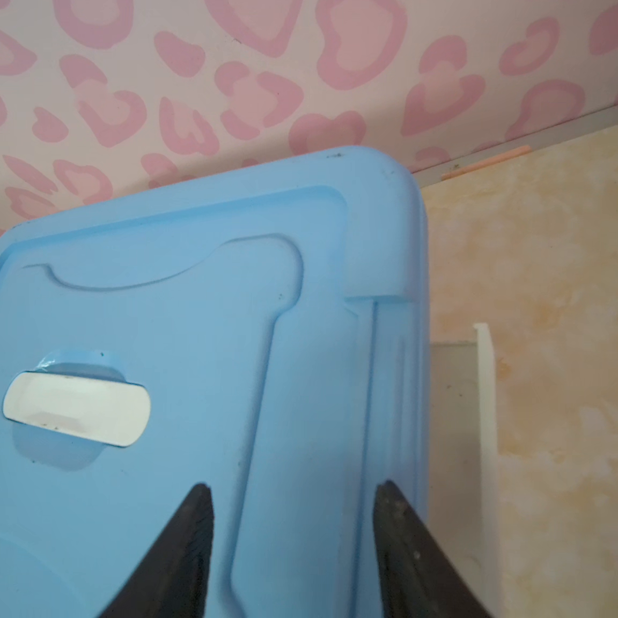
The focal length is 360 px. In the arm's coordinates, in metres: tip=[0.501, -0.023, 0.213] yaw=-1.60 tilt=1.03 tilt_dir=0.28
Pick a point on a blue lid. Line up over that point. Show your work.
Blue lid: at (236, 290)
Going straight down, the gripper lands at: (309, 503)
Error right in the image ≈ -0.029 m
Error up in the image ≈ 0.074 m
Image right, in the arm's axes = (cos(yaw), sin(yaw)) = (cos(-1.60), sin(-1.60)) = (-0.029, -1.000)
Image up, in the arm's axes = (-sin(yaw), cos(yaw)) = (1.000, -0.029)
Move = error right * image right + error up * image up = -0.029 * (-0.029, -1.000) + 0.074 * (1.000, -0.029) = (0.075, 0.027) m
New position = tip + move = (0.501, -0.023) + (0.075, 0.027) = (0.576, 0.004) m
Distance to move = sqrt(0.075^2 + 0.027^2) = 0.080 m
Already lined up (within 0.02 m)? 0.080 >= 0.02, so no
